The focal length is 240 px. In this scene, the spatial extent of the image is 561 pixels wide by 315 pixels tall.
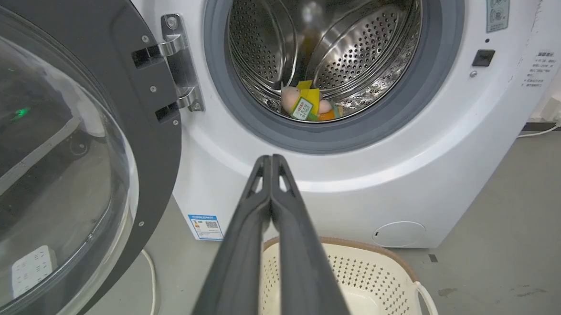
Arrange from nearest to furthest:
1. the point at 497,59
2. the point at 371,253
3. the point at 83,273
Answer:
the point at 83,273 < the point at 497,59 < the point at 371,253

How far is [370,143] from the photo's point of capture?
40.0cm

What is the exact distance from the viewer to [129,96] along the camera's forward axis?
0.26 metres

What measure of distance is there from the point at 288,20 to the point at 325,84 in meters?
0.21

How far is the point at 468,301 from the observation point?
1.656 feet

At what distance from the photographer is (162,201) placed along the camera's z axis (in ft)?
1.16

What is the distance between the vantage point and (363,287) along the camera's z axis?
20.35 inches

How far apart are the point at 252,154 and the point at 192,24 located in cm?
22.8

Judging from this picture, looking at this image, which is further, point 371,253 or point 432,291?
point 432,291

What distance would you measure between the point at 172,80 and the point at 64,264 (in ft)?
0.86

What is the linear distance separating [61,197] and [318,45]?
64.3 cm

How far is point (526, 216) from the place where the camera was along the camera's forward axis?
2.128ft

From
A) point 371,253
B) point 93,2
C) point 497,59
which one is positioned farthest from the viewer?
point 371,253

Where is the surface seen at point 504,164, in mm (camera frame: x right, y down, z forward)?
(781, 26, 794)

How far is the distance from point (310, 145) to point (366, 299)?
373 mm

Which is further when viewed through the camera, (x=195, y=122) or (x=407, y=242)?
(x=407, y=242)

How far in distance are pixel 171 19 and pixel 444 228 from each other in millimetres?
644

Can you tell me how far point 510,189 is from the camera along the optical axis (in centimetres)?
72.3

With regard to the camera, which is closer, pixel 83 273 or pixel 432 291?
pixel 83 273

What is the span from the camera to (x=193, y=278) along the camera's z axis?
0.57 metres

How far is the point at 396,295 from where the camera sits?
0.45 m

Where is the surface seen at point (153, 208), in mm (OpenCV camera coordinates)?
(-188, 77, 341)

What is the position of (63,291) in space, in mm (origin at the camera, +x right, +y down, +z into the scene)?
(-231, 144, 235)
